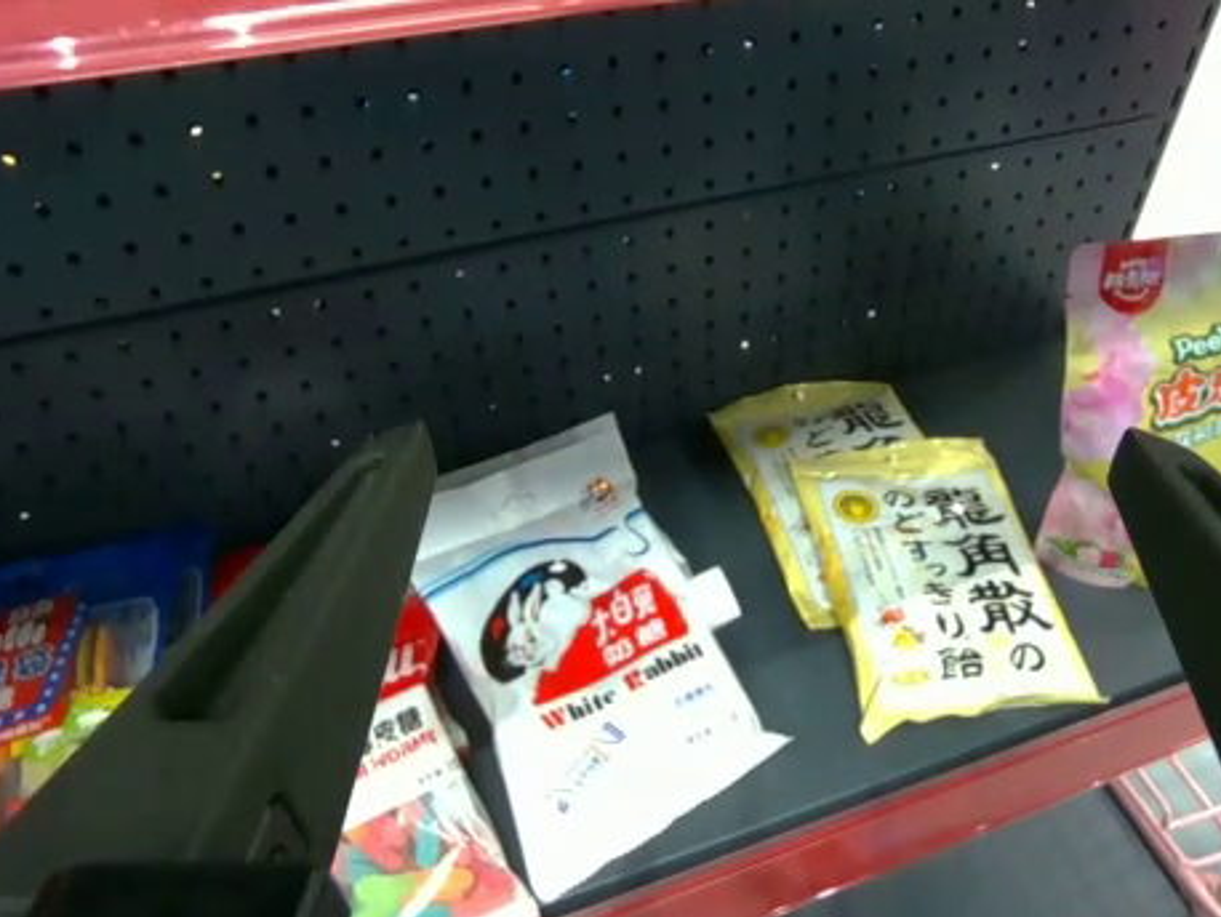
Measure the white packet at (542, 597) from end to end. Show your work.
Physical size: about 22.3 cm
Edges: (473, 468), (665, 825)
Apparent size = sqrt((665 - 473)^2 + (825 - 468)^2) = 405 px
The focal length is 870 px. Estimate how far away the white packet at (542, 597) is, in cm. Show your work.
Distance = focal length * physical size / apparent size = 870 * 22.3 / 405 = 47.9 cm
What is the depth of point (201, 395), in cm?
47.7
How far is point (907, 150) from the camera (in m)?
0.532
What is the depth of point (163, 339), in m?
0.450
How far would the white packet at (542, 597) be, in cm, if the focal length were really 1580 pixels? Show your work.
Distance = focal length * physical size / apparent size = 1580 * 22.3 / 405 = 87.0 cm
